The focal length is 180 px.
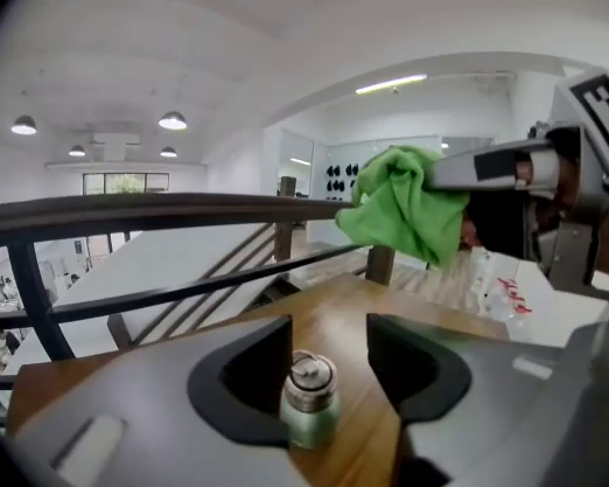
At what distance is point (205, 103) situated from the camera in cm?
341.5

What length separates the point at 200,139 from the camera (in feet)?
15.778

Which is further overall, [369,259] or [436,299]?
[436,299]

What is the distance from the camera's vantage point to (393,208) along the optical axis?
0.434 feet

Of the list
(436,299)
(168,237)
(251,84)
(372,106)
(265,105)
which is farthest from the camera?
(372,106)

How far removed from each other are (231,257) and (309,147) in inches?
119.11

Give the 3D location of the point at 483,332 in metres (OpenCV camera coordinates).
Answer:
(0.467, 0.255, 0.302)

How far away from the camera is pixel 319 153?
12.241 ft

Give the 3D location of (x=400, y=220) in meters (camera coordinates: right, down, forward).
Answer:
(0.080, -0.019, 0.133)

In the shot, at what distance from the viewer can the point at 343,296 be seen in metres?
0.536

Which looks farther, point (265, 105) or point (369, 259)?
point (265, 105)

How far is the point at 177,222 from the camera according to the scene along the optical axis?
355mm

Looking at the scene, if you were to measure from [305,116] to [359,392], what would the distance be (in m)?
4.115

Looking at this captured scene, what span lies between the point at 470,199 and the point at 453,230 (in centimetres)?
3.5

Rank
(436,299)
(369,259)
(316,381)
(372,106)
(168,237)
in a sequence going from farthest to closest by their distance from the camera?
(372,106) → (436,299) → (168,237) → (369,259) → (316,381)

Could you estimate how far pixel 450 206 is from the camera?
11.0 centimetres

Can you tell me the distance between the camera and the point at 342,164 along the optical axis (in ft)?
11.876

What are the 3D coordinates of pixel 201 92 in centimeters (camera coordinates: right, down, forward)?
(-245.8, -327.7, 295.3)

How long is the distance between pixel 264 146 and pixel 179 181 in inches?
157.68

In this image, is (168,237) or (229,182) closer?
(168,237)

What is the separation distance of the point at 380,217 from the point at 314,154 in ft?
13.239

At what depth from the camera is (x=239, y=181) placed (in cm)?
355.0

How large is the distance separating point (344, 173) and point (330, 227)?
1252 millimetres
